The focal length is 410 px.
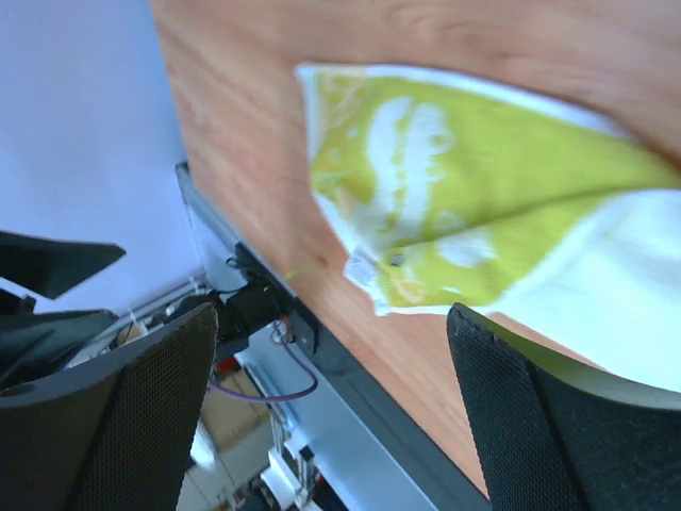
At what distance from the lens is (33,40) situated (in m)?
0.49

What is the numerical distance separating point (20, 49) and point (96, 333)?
430 millimetres

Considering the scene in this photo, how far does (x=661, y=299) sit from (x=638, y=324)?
0.73 inches

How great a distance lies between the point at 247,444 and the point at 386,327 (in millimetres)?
3474

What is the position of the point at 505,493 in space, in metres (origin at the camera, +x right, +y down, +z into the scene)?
(0.041, 0.058, 0.098)

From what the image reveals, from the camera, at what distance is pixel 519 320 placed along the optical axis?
0.26 metres

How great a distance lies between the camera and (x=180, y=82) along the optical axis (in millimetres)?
536

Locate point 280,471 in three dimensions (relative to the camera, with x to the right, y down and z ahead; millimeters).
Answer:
(-153, 601, 1132)

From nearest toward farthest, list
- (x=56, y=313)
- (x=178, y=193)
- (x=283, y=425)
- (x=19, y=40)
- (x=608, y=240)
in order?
(x=608, y=240), (x=56, y=313), (x=19, y=40), (x=178, y=193), (x=283, y=425)

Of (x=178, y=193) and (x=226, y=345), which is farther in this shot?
(x=178, y=193)

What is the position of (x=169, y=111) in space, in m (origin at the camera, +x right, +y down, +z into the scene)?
(-0.267, -0.229, 0.658)

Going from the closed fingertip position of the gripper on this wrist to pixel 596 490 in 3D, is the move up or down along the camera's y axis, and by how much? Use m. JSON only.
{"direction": "down", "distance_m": 0.019}

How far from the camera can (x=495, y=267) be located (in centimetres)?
23.2

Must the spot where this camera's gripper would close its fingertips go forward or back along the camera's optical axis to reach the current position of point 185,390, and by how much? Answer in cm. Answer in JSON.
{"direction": "back", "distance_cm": 3.3}

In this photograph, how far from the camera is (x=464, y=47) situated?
20.8cm

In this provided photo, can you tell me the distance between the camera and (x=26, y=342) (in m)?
0.26

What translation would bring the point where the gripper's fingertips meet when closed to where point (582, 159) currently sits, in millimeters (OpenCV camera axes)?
(112, -63, 34)

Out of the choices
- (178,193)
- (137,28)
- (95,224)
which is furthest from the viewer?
(178,193)

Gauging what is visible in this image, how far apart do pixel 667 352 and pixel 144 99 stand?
2.232ft

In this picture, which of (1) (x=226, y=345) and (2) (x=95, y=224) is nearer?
(1) (x=226, y=345)

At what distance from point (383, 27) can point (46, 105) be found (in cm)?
51.6

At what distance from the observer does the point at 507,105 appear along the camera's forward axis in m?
0.20

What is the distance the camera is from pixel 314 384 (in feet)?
2.09

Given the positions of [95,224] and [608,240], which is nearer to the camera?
[608,240]

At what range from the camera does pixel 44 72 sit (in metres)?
0.52

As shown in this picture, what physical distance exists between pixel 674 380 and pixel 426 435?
0.953 feet

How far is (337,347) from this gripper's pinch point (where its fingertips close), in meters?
0.39
